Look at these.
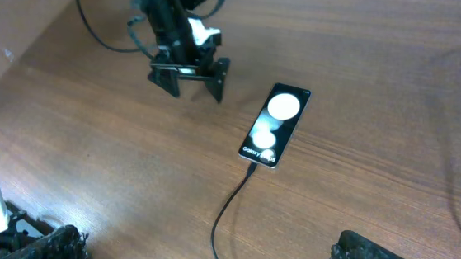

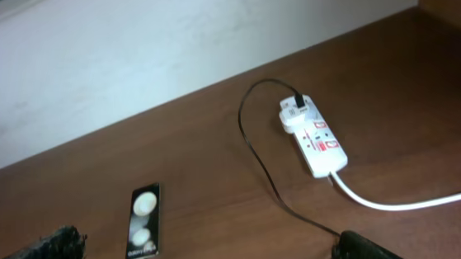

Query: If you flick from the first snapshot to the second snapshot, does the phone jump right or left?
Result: Left.
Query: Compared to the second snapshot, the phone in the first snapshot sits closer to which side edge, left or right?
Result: Right.
